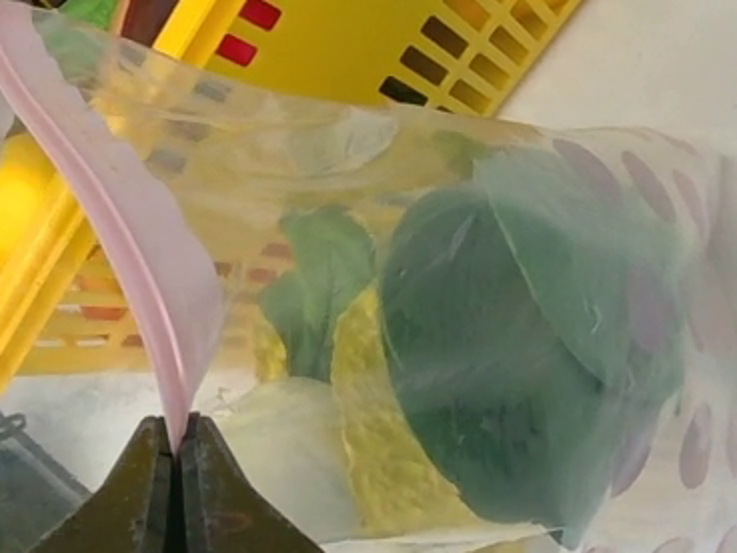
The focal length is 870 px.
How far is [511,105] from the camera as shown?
48.2cm

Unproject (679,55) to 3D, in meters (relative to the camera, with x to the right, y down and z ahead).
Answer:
(0.139, -0.101, 0.442)

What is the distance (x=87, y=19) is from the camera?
44.1 centimetres

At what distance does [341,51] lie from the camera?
14.13 inches

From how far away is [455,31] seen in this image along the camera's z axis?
0.403 m

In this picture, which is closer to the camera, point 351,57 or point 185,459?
point 185,459

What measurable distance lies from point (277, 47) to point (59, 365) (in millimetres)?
163

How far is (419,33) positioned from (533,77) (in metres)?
0.111

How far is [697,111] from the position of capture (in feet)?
1.419

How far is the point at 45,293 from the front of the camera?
1.036 ft

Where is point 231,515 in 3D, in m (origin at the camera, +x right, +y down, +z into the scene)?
(-0.015, 0.027, 0.094)

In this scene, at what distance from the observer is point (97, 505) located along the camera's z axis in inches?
3.70

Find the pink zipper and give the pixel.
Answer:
(95,181)

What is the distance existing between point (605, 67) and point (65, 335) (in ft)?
0.955

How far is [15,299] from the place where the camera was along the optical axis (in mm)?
309

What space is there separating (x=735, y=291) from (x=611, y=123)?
10.0 centimetres
